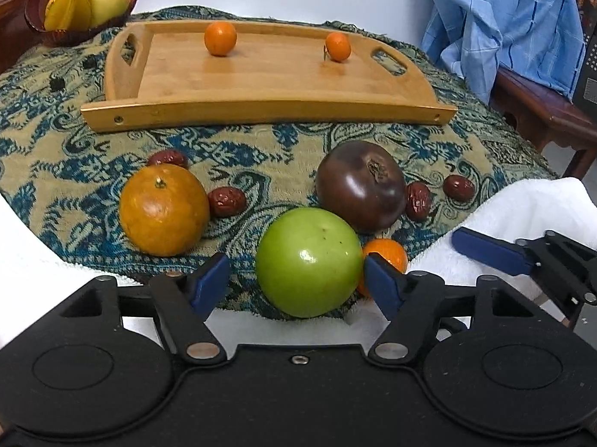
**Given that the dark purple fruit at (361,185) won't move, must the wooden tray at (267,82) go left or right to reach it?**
right

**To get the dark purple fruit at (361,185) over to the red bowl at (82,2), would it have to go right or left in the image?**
left

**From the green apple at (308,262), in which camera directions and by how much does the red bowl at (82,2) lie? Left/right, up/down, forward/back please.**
left 0.337 m, then up 0.309 m, then forward 0.216 m

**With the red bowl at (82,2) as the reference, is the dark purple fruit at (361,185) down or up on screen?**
down

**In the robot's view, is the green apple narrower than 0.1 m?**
yes

